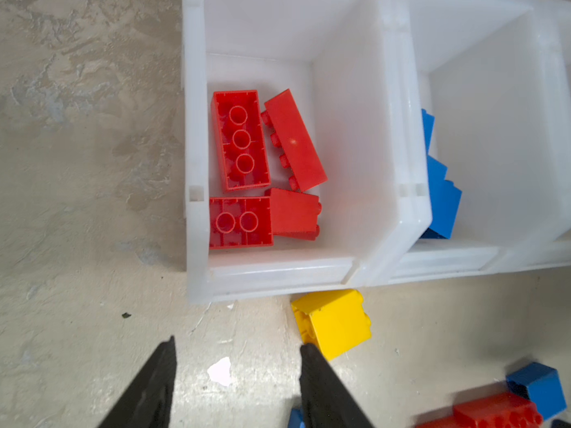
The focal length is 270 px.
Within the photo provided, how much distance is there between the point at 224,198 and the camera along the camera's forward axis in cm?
17.7

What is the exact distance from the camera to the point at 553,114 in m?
0.21

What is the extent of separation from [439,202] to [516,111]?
7.8 centimetres

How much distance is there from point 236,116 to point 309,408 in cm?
16.3

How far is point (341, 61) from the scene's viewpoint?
0.20 metres

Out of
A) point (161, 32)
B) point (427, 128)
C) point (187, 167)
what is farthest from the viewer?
point (427, 128)

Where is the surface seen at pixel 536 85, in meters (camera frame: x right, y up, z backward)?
(0.166, 0.082, -0.214)

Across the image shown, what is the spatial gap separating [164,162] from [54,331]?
125mm

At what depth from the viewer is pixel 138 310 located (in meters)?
0.17

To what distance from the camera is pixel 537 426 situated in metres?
0.26

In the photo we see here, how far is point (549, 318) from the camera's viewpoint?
12.37 inches

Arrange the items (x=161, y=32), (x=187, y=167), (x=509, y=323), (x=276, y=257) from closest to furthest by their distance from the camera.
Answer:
(x=187, y=167) → (x=276, y=257) → (x=161, y=32) → (x=509, y=323)

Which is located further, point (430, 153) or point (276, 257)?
point (430, 153)

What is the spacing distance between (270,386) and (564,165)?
239 mm

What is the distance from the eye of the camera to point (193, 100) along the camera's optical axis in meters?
0.12

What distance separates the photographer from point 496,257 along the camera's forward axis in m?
0.23

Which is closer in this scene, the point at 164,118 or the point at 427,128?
the point at 164,118

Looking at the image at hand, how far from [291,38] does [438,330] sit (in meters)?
0.26

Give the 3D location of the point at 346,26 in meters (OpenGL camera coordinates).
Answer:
(0.039, 0.118, -0.189)

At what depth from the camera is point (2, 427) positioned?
0.14 metres

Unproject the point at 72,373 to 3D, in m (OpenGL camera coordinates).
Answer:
(-0.135, -0.095, -0.157)

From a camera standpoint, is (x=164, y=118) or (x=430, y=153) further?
(x=430, y=153)

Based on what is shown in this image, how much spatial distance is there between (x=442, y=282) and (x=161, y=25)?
309 millimetres
